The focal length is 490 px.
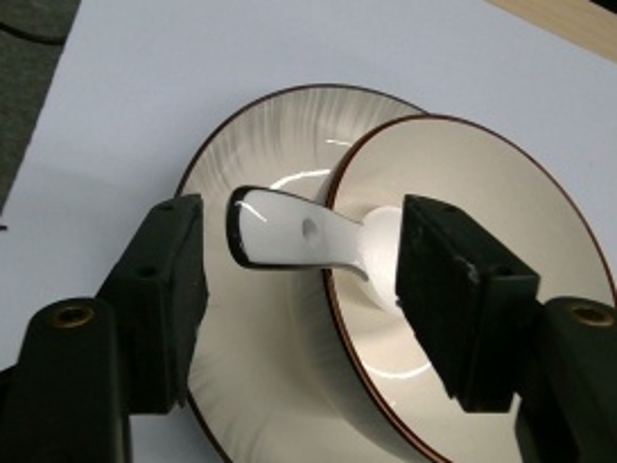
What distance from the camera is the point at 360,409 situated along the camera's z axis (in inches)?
5.36

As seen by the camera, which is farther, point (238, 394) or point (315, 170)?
point (315, 170)

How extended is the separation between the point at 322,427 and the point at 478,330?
118 mm

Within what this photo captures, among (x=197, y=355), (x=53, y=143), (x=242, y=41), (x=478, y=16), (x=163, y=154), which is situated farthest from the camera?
(x=478, y=16)

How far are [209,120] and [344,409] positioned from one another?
0.14 metres

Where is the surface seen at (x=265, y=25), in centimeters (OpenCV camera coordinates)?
(-2.3, -10.9, 26.0)

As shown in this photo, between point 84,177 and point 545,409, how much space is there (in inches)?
6.93

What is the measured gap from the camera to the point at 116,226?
0.616 feet

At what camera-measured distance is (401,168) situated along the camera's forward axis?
0.596 feet

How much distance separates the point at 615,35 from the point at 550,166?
0.24m

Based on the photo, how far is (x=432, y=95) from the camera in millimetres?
294

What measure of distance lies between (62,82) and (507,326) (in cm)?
19.7

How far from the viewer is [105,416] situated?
0.05 meters

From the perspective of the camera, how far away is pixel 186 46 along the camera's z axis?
0.767ft

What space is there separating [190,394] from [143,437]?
0.03 m

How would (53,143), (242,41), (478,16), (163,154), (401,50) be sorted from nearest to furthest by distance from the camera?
(53,143)
(163,154)
(242,41)
(401,50)
(478,16)

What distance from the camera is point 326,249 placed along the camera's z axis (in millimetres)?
125

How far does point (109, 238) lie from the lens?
0.607 ft

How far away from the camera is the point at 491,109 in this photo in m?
0.31

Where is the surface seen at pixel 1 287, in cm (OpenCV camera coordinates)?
(-10.7, 2.0, 16.1)

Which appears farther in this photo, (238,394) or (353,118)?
(353,118)

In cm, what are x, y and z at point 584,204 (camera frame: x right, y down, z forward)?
(16.7, -1.7, 31.1)

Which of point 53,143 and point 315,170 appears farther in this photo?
point 315,170
